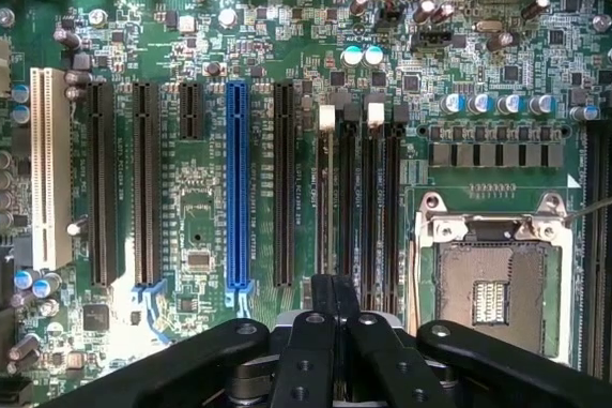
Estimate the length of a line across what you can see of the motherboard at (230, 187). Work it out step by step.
True size ≈ 26.4 cm
Endpoints: (9, 196), (584, 174)
Size in pixels = sqrt((584 - 9)^2 + (196 - 174)^2) = 575 px
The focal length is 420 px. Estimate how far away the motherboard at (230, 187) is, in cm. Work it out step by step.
Distance = focal length * true size / size in pixels = 420 * 26.4 / 575 = 19.3 cm
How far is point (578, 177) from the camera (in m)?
0.193
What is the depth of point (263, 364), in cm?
9.6
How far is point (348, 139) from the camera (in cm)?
18.8
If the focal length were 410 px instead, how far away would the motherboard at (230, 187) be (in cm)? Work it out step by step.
Distance = focal length * true size / size in pixels = 410 * 26.4 / 575 = 18.8 cm
